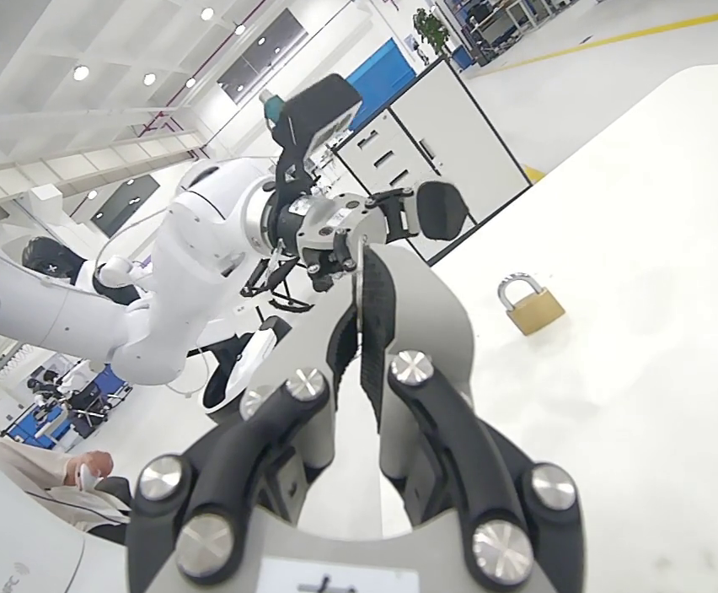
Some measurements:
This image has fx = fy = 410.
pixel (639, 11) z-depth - 3.06 metres
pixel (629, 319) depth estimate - 0.32 metres
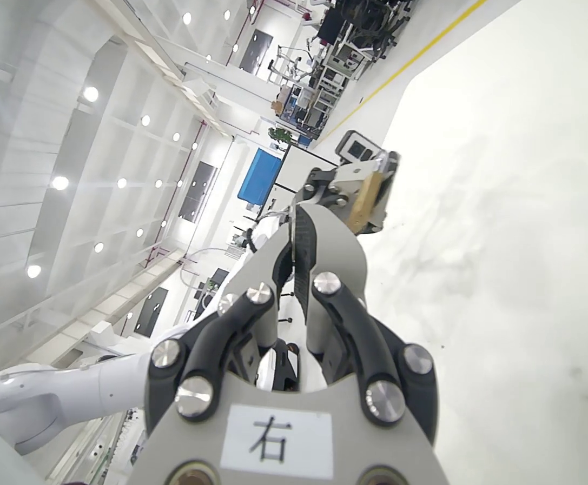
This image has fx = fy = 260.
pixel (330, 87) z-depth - 4.90 metres
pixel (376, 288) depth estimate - 0.42 metres
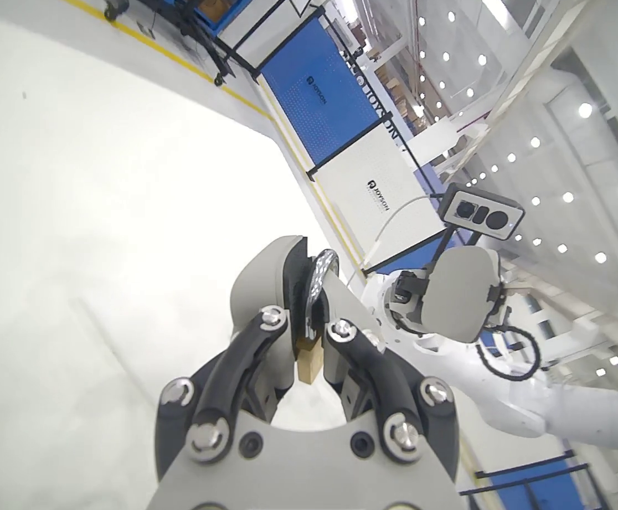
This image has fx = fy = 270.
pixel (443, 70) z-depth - 5.94 metres
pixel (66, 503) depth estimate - 0.14 metres
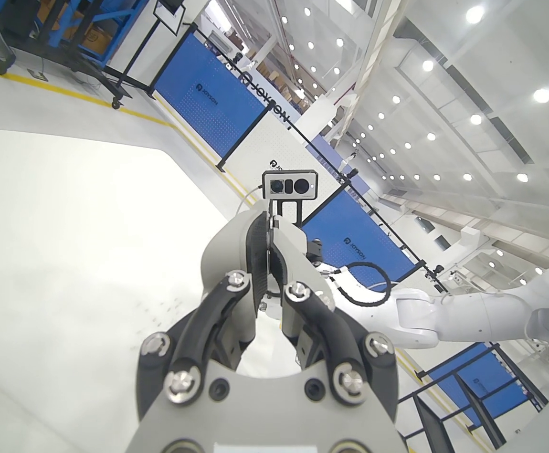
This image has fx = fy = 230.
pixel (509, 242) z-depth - 4.71 metres
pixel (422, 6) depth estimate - 3.31 metres
